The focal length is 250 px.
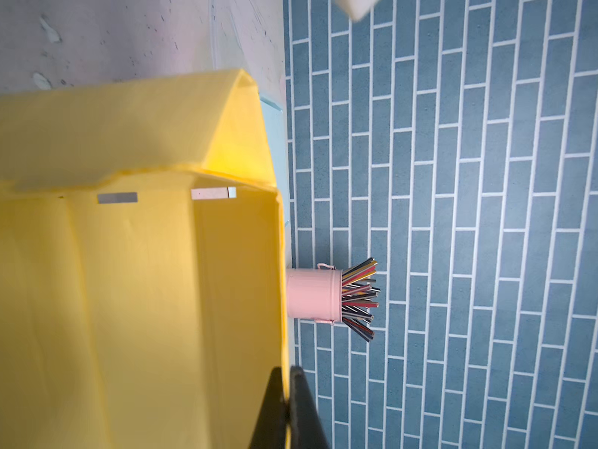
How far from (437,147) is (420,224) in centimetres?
14.7

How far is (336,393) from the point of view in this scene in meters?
0.63

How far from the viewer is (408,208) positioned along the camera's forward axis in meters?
0.55

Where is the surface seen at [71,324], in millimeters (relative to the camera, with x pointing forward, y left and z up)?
(109, 106, -43)

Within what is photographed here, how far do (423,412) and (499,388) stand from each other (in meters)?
0.17

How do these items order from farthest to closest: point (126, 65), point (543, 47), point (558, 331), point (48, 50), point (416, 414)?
point (416, 414), point (558, 331), point (543, 47), point (126, 65), point (48, 50)

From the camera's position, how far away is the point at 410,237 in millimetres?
558

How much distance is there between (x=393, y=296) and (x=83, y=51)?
1.980 feet

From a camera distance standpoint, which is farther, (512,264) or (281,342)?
(512,264)

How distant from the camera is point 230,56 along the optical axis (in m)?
0.29

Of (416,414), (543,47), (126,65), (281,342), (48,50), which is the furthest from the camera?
(416,414)

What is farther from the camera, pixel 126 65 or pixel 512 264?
pixel 512 264

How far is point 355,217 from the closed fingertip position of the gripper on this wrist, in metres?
0.51

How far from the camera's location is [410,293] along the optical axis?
57.2 cm

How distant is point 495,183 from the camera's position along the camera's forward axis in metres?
0.52

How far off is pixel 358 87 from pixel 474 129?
0.766 feet

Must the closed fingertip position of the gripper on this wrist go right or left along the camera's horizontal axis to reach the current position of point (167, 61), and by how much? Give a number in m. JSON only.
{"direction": "left", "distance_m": 0.092}

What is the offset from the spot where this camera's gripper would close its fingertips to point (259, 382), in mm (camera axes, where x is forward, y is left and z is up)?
(28, 13, -18)

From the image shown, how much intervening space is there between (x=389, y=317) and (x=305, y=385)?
56.6 centimetres

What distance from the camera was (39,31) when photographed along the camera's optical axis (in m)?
0.11

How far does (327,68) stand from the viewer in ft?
1.82

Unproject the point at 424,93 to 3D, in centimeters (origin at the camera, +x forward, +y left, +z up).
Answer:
(52.3, -24.5, 23.9)

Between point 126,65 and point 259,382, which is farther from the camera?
point 126,65

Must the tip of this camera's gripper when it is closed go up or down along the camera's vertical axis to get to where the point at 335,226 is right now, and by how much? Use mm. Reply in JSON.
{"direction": "up", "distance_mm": 47}

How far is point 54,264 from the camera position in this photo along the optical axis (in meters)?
0.10

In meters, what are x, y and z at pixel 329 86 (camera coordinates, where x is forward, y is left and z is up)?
(0.557, -0.064, 0.274)

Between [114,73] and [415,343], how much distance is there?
26.17 inches
